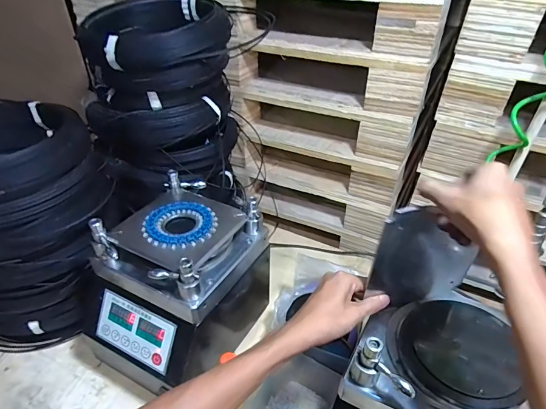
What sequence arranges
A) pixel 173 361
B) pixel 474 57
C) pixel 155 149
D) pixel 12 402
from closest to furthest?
pixel 173 361 < pixel 12 402 < pixel 474 57 < pixel 155 149

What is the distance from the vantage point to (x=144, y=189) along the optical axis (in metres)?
0.85

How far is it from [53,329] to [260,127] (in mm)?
712

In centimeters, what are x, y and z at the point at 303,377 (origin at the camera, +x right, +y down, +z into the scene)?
(5.6, 32.1, 63.7)

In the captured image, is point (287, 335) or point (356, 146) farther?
point (356, 146)

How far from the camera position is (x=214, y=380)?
0.35 meters

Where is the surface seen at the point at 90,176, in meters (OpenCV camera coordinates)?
(-0.325, -0.046, 0.662)

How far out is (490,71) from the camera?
721 mm

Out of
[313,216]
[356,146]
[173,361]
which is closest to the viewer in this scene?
[173,361]

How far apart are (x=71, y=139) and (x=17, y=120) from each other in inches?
6.97

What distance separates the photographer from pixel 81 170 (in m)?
0.65

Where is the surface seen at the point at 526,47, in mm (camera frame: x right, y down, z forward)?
(451, -276, 679)

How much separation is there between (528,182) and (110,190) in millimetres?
882

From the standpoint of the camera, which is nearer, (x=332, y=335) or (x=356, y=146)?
(x=332, y=335)

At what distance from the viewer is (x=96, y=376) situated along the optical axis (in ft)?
2.14

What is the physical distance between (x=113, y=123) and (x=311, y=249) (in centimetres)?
56.6

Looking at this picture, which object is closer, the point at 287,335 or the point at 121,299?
the point at 287,335

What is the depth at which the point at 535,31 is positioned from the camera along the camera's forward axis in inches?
26.12

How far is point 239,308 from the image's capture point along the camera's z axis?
74.6cm

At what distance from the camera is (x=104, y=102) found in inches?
32.49

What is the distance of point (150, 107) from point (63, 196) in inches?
11.01

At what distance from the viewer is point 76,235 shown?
634mm

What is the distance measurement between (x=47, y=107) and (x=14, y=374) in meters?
0.52
